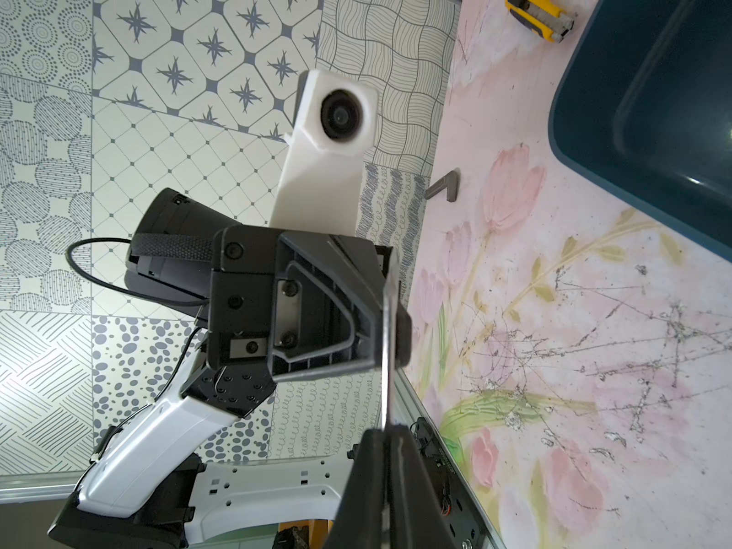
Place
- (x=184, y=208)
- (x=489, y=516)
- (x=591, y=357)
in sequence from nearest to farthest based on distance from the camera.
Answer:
(x=184, y=208) → (x=591, y=357) → (x=489, y=516)

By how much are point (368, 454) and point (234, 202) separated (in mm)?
601

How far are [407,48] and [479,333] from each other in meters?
0.532

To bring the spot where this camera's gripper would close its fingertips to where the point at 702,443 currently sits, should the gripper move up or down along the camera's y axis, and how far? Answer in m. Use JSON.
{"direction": "down", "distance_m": 0.054}

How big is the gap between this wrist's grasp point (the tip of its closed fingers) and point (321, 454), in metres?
0.799

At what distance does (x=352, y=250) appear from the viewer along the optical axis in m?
0.144

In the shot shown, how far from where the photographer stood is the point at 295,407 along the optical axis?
74.2 cm

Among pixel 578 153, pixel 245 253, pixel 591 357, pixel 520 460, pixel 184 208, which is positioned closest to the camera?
pixel 245 253

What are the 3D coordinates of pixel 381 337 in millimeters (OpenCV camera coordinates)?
(5, 18, 93)

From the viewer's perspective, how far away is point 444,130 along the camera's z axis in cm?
58.0

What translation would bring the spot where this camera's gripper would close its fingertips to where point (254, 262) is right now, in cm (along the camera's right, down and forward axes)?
(-5.8, -5.4, 5.1)

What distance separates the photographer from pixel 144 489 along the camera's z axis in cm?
31.8

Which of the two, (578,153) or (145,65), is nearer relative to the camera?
(578,153)

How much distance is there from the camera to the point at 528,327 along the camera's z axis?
13.41 inches

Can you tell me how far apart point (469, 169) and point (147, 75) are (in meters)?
0.550

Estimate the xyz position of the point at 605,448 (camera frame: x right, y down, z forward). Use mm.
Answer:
(201, 135, 248)

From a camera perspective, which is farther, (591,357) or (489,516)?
(489,516)

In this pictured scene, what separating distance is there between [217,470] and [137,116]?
1.745 feet

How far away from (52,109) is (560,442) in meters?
0.816

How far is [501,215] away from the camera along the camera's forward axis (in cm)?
40.0

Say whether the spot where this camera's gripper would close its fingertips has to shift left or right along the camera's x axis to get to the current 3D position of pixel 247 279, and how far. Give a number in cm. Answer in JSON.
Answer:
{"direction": "left", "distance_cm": 6.2}

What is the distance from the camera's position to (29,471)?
64.1 cm

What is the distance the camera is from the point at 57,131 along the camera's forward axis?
516 mm

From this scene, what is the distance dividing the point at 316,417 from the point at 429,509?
0.762 meters

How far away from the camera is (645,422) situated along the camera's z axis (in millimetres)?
221

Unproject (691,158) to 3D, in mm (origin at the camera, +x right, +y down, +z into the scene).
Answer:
(230, -76, 202)

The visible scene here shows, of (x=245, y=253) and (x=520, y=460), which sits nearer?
(x=245, y=253)
